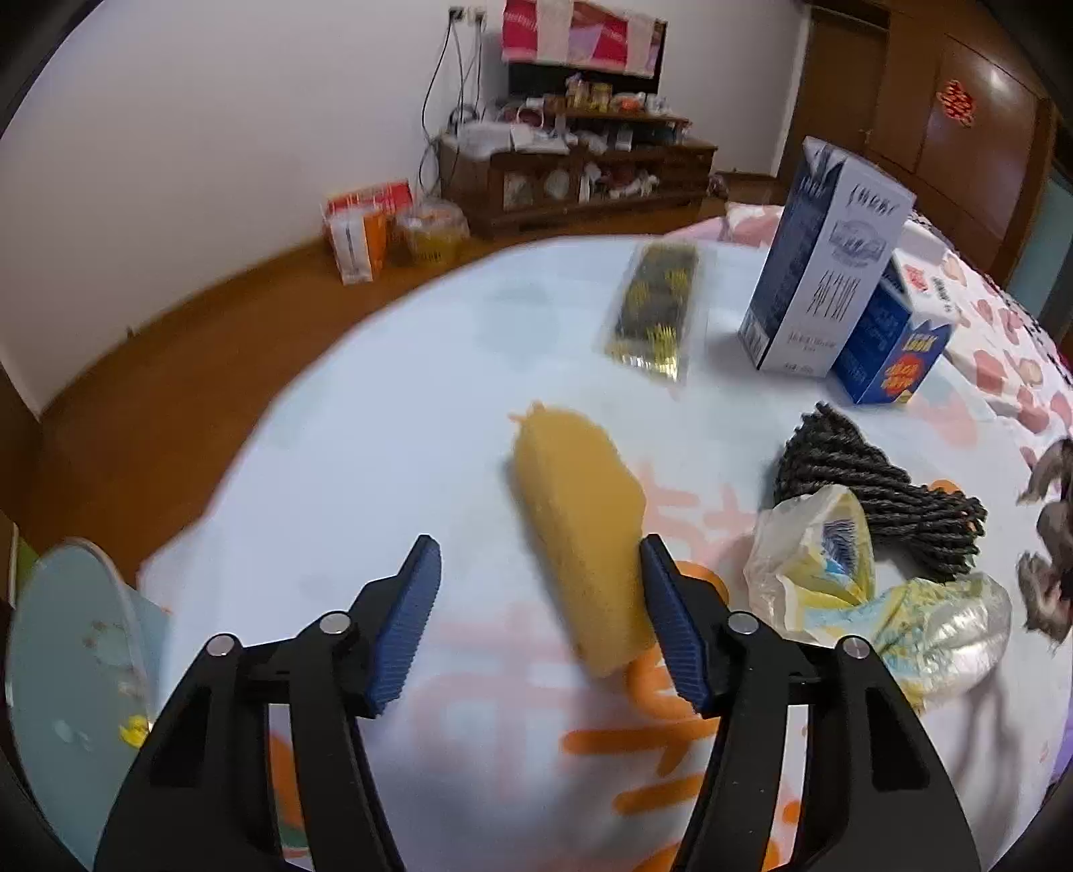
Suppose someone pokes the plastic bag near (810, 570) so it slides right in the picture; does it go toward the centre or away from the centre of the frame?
Away from the centre.
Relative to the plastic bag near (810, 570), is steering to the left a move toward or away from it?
Away from.
